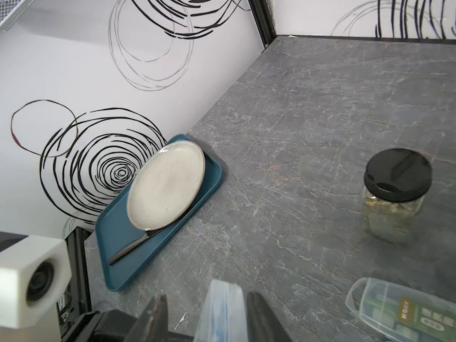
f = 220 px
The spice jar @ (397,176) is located 178 millimeters from the end effector's fingertips.
